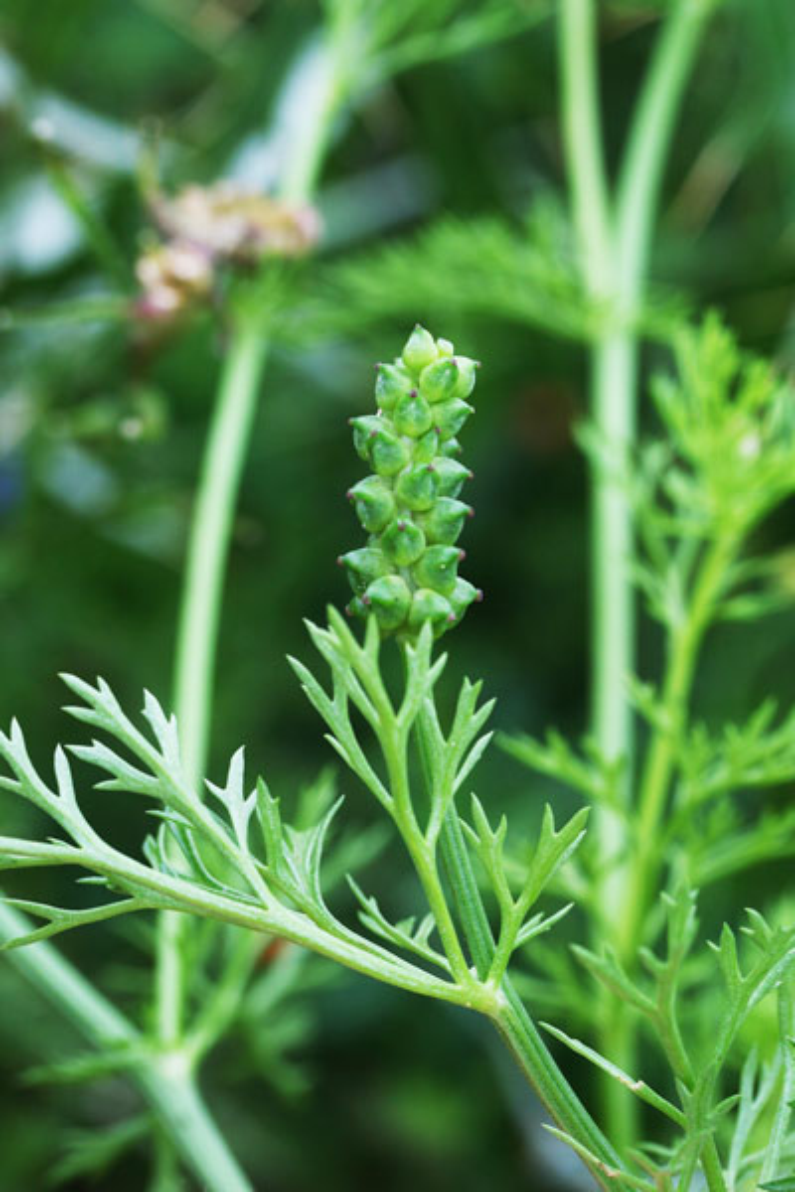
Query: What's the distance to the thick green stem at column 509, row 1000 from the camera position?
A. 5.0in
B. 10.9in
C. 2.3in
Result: A. 5.0in
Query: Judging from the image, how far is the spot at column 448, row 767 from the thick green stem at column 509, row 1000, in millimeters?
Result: 14mm
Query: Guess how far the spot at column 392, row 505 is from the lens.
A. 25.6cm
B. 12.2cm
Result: B. 12.2cm
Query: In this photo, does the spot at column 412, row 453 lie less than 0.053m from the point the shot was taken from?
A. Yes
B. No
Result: B. No
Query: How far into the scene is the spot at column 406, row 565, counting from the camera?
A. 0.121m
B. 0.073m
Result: A. 0.121m
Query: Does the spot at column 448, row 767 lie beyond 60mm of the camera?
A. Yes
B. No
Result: A. Yes
